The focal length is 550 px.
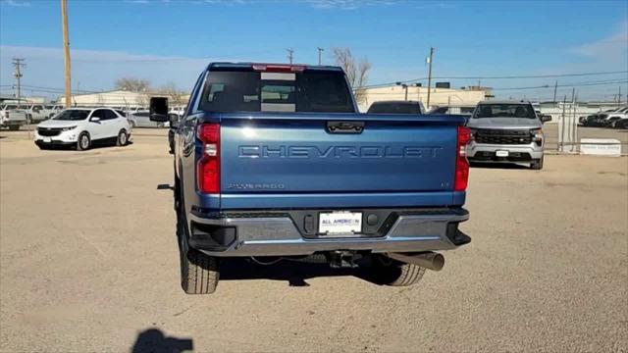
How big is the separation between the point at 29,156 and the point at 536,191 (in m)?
15.4

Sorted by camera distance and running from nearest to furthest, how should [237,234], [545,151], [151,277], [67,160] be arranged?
[237,234]
[151,277]
[67,160]
[545,151]

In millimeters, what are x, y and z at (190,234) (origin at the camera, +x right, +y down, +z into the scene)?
(-892, 423, 3955)

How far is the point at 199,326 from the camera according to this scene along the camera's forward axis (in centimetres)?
409

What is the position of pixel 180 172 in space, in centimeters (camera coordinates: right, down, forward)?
(-145, -5, 589)

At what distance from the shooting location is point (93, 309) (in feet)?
14.4

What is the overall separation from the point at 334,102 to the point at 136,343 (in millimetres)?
3406

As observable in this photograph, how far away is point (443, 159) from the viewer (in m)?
4.04

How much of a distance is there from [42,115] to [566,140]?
43667 mm

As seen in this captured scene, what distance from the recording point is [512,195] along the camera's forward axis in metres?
10.5

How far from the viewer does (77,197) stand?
962 centimetres

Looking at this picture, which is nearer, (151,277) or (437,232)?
(437,232)

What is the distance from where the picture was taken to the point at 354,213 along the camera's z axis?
3938 millimetres

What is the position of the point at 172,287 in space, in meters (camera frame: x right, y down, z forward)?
(-1.27, 1.00, 4.91)

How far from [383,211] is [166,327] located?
182cm

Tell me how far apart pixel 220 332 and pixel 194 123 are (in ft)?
5.06

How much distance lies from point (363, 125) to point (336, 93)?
2.37m

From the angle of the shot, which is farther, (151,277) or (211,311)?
(151,277)

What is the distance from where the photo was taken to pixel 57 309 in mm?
4355

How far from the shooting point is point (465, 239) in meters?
4.17

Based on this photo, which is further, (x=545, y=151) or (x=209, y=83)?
(x=545, y=151)

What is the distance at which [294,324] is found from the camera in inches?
164

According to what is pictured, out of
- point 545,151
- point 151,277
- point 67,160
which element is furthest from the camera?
point 545,151
